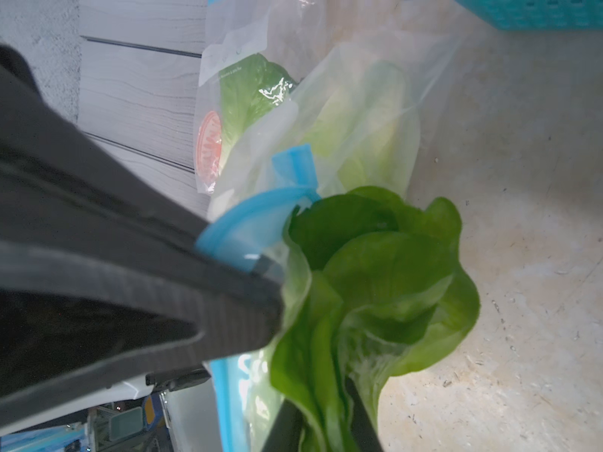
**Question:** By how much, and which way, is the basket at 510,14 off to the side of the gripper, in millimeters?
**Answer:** It's 121 mm right.

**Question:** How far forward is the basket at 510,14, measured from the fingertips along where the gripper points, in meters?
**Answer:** 0.149 m or so.

